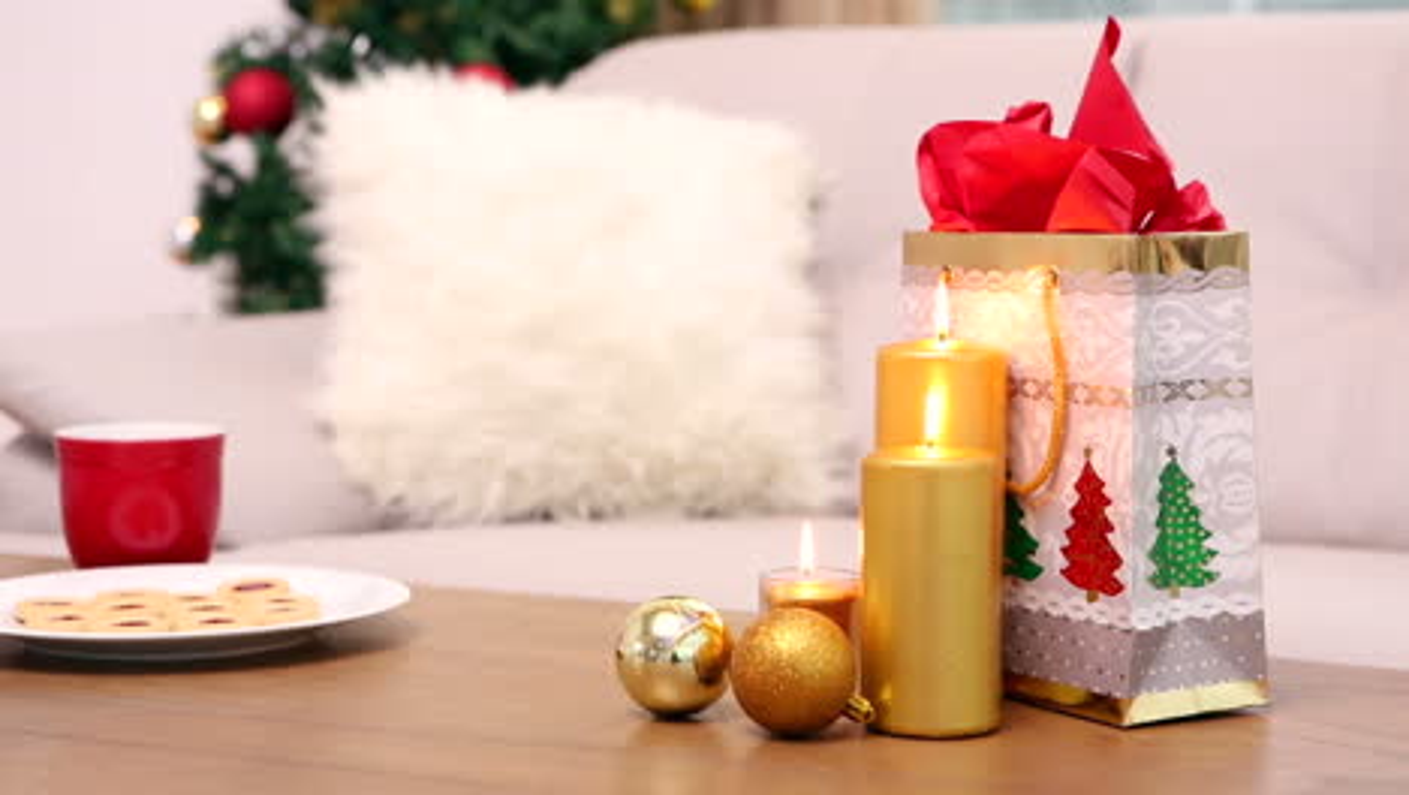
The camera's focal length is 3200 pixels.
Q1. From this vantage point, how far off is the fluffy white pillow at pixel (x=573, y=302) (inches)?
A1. 98 in

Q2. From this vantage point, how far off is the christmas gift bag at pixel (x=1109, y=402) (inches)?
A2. 59 in

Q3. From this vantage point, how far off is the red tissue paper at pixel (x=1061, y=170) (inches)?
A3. 62 in

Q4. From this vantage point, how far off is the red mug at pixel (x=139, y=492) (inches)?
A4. 72 in

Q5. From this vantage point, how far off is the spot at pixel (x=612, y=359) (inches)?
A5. 98 in

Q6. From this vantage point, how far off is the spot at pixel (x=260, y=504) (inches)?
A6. 94 in

